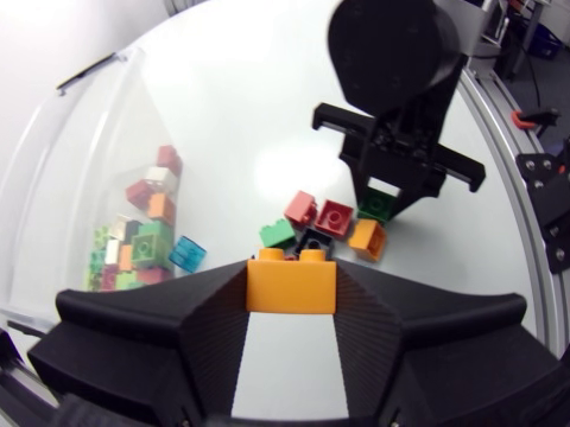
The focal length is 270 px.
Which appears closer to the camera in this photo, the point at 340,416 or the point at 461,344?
the point at 461,344

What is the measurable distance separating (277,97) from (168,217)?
0.791ft

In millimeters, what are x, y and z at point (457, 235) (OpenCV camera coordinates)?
(196, 28, 261)

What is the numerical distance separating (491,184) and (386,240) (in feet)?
0.568

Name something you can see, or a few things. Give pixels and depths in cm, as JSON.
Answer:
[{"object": "orange brick", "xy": [291, 286], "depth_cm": 9.2}]

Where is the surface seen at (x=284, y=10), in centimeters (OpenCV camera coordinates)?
(-0.4, -51.4, 54.1)

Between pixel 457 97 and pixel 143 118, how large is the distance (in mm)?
455

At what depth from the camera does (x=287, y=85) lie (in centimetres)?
39.9

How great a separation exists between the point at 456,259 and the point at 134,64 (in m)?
0.393

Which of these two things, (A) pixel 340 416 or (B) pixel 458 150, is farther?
(B) pixel 458 150

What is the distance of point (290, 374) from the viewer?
0.233 m

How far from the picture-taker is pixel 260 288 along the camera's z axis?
92 mm

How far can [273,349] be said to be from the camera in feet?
0.806

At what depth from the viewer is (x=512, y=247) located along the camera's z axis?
240 mm

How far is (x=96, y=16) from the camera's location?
0.530m

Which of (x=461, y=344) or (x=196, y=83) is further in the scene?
(x=196, y=83)

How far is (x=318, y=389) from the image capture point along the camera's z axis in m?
0.222

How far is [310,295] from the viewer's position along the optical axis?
0.091 meters
